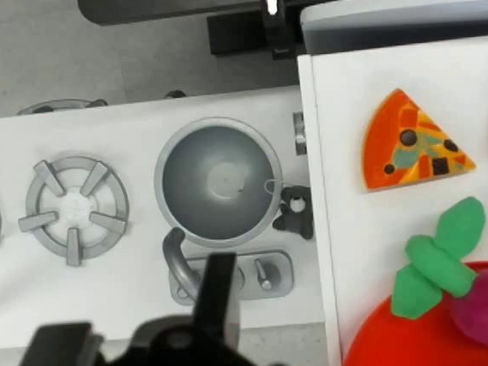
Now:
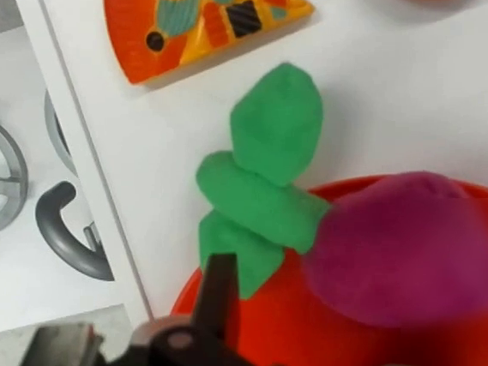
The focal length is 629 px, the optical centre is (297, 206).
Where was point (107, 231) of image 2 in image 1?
[326, 269]
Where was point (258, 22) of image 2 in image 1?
[447, 169]
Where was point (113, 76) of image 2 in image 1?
[353, 182]
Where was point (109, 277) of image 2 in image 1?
hidden
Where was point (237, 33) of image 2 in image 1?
[435, 173]
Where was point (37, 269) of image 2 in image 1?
[117, 294]
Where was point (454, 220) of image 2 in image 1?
out of view
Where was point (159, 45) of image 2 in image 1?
[390, 171]
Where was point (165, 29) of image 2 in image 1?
[396, 164]
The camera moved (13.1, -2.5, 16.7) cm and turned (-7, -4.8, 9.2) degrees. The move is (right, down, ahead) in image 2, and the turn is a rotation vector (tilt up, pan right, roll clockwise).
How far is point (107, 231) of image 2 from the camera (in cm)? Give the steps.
Same point in image 1: (326, 269)
Lens distortion: small
With the camera's turn undone = (326, 269) rotated by (7, 4.8, -9.2) degrees = (382, 183)
Parallax in x = 382 − 107 = 275 px
Pixels from centre = 382 − 297 = 85 px
Depth = (focal length × move right − pixels from centre × move ahead) ÷ parallax = (629 × 13.1 − 85 × 16.7) ÷ 275 = (8239.9 − 1419.5) ÷ 275 = 6820.4 ÷ 275 = 24.8 cm
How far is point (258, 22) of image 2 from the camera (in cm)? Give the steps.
Same point in image 1: (447, 169)
Lens distortion: small
With the camera's turn undone = (447, 169) rotated by (7, 4.8, -9.2) degrees = (492, 60)
Parallax in x = 492 − 258 = 234 px
Pixels from centre = 492 − 297 = 195 px
Depth = (focal length × move right − pixels from centre × move ahead) ÷ parallax = (629 × 13.1 − 195 × 16.7) ÷ 234 = (8239.9 − 3256.5) ÷ 234 = 4983.4 ÷ 234 = 21.3 cm
